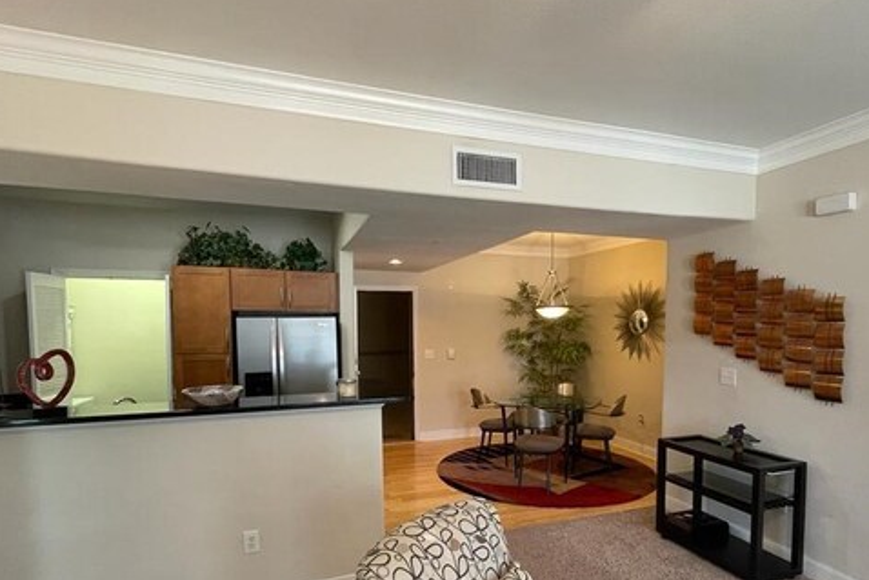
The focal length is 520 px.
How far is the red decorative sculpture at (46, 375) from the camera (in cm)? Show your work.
Opposite edges: (52, 349), (52, 408)
Real size ≈ 28.6 cm
Size in the image = 408 - 349 = 59 px
Depth = focal length × real size / size in the image = 520 × 28.6 / 59 = 252.1 cm
